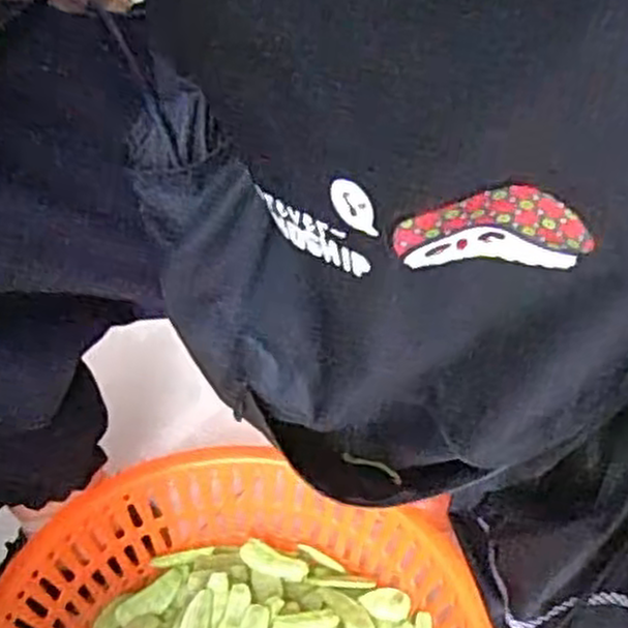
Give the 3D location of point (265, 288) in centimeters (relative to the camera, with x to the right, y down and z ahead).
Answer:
(-2.6, -1.2, 43.4)

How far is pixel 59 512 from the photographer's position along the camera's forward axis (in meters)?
0.577

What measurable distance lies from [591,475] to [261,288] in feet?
0.722

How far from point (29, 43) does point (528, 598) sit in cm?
41.7

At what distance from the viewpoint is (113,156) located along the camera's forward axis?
0.443 meters

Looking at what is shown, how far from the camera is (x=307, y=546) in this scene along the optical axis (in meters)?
0.648

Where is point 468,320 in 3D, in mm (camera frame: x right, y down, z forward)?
(58, 4, 308)

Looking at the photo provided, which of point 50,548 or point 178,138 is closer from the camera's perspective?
point 178,138

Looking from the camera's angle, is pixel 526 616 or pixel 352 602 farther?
pixel 352 602

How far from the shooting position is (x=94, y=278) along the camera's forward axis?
45.6 centimetres

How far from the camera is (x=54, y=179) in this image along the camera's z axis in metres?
0.438

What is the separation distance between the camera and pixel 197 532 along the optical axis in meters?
0.647

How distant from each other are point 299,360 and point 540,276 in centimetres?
18.7

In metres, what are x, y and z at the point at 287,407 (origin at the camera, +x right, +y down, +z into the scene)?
(-0.016, 0.054, 0.448)

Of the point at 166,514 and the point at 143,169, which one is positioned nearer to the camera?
the point at 143,169

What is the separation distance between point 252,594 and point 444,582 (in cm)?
15.4

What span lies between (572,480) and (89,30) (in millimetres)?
364

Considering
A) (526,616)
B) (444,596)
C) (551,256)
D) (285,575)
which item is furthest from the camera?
(285,575)

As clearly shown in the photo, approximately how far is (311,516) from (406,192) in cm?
43.7

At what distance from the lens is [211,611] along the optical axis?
584mm

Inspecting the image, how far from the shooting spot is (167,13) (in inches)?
9.84

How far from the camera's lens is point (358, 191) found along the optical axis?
0.824 feet

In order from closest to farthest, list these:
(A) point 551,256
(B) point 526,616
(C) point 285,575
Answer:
(A) point 551,256 < (B) point 526,616 < (C) point 285,575
